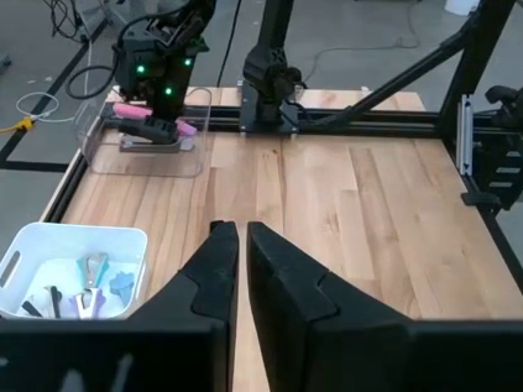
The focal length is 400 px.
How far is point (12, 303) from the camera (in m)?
0.548
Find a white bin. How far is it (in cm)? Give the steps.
Pixel: (48, 247)
Edges: (65, 308), (66, 225)
Span in the image = sqrt((66 - 65)^2 + (308 - 225)^2) = 83 px
Actual span ≈ 12.0 cm
Distance from the camera = focal length * actual span / span in the image = 400 * 12.0 / 83 = 57.8 cm
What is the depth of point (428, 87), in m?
2.501
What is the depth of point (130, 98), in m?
0.681
